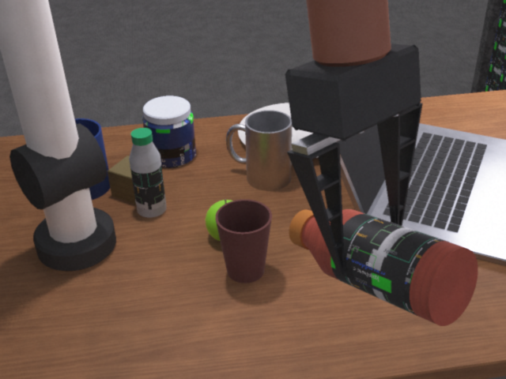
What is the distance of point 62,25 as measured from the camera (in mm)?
3845

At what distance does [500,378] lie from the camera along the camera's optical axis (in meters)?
1.71

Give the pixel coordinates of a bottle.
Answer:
[147,174]

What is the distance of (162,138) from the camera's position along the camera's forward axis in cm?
107.7

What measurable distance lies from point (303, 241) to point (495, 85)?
241.2 cm

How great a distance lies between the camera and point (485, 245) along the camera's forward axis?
3.004 feet

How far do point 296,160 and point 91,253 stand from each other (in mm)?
562

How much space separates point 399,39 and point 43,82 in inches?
120.31

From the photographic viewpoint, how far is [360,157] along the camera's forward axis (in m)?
0.97

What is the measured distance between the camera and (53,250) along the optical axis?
0.89 metres

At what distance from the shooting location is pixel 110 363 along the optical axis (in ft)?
2.54

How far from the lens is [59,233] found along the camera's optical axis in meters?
0.90

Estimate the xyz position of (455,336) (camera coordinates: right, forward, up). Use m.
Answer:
(0.247, 0.796, -0.180)

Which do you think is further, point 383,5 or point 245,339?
point 245,339

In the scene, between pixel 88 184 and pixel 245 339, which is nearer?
pixel 245 339

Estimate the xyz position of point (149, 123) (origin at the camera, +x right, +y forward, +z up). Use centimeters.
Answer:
(-17.0, 107.6, 10.9)

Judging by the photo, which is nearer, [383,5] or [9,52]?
[383,5]

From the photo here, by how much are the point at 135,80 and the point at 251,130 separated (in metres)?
2.33
